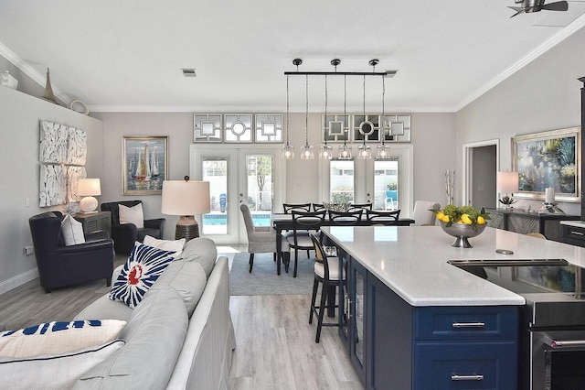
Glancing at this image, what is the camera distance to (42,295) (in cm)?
425

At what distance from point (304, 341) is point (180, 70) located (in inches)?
176

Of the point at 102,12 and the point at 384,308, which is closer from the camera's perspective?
the point at 384,308

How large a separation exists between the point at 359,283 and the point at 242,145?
5.53 m

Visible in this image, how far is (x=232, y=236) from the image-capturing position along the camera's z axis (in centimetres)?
749

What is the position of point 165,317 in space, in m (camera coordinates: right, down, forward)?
(-0.44, 0.42, 1.27)

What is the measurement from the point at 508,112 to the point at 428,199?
7.55 ft

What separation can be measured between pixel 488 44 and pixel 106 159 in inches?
269

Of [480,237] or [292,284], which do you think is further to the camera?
[292,284]

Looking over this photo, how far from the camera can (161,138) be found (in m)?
7.29

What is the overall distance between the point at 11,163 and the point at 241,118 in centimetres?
397

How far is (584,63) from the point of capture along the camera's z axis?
4.48m

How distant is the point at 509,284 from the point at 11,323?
13.2ft

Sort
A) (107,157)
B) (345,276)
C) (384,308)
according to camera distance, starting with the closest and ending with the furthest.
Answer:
(384,308) < (345,276) < (107,157)

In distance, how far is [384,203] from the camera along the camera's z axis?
762 centimetres

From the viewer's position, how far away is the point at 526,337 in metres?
1.48

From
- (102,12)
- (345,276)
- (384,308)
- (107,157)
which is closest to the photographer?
(384,308)

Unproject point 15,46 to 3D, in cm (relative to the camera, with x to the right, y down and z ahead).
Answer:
(-365, -195, 484)

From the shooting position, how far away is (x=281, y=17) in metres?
4.21

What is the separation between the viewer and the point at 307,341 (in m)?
3.06

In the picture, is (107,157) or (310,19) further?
(107,157)

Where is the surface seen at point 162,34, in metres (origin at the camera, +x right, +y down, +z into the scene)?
(-1.61, -1.98, 4.54)

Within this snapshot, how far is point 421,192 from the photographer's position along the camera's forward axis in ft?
25.1
